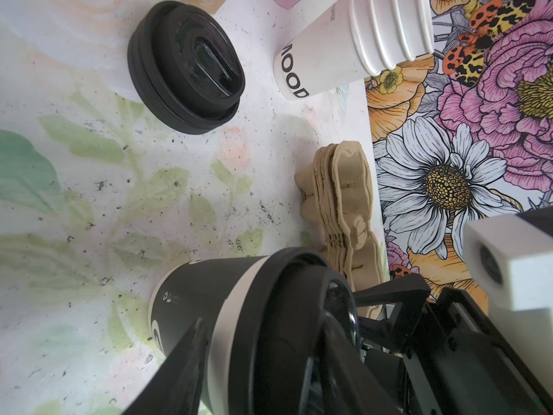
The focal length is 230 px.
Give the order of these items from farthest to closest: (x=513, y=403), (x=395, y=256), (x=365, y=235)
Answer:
(x=395, y=256), (x=365, y=235), (x=513, y=403)

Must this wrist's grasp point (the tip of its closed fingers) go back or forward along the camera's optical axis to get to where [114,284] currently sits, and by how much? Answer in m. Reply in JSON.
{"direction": "forward", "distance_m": 0.051}

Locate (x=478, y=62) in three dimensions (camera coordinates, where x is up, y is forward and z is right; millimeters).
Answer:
(296, 523, 436)

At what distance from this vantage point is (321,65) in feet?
0.85

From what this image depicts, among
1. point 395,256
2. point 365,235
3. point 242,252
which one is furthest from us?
point 395,256

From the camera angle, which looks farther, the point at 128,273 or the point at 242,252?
the point at 242,252

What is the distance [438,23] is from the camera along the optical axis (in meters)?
0.56

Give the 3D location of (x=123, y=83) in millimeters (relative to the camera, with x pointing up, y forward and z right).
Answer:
(84, 160, -111)

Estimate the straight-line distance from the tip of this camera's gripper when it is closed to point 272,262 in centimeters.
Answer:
2.7

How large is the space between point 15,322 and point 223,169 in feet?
0.54

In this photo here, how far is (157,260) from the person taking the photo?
6.68 inches

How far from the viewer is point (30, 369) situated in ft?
0.38

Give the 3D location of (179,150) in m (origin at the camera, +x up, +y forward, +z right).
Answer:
(0.045, 0.190, -0.082)

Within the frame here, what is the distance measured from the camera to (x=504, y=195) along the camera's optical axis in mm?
523

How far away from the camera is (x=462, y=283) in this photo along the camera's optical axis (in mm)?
580

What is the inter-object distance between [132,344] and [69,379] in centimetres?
3.3

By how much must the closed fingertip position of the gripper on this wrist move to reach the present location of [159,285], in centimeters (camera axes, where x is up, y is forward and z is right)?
(-0.5, 6.8, -8.0)

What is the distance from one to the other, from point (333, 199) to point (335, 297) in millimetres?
159

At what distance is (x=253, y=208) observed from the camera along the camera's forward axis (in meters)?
0.25

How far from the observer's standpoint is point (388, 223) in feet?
2.19

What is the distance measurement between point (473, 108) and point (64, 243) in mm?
726

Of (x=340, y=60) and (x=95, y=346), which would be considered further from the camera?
(x=340, y=60)

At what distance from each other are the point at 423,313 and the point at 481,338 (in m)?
0.04

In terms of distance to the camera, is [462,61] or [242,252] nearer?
[242,252]

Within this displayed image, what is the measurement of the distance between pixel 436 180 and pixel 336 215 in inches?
18.20

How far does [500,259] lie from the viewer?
0.358ft

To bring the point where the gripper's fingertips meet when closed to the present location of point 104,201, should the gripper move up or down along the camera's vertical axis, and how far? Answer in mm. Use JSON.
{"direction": "up", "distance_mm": 52}
